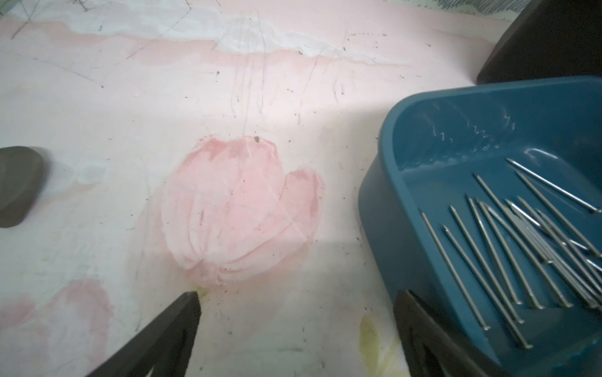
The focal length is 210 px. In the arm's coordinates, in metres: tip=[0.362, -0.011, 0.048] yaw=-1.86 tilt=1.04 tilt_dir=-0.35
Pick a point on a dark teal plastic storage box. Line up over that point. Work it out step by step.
Dark teal plastic storage box: at (450, 134)
Going straight down, the gripper lands at: (291, 308)
Gap right in the picture ≈ 0.109 m
Gap up in the picture ≈ 0.099 m
Picture right, in the arm's axes = (cos(yaw), sin(yaw)) = (cos(-1.86), sin(-1.86)) = (-0.285, -0.958)
Picture up, in the arm's axes = (-sin(yaw), cos(yaw)) = (0.958, -0.285)
Move = gap right · picture right + gap up · picture up = 0.109 · (-0.285, -0.958) + 0.099 · (0.958, -0.285) = (0.064, -0.133) m
Goal = tip + move = (0.362, -0.011) + (0.064, -0.133) = (0.426, -0.144) m
Distance to move = √(0.064² + (-0.133)²) = 0.148 m
Already lined up (within 0.02 m)? 0.148 ≥ 0.02, so no
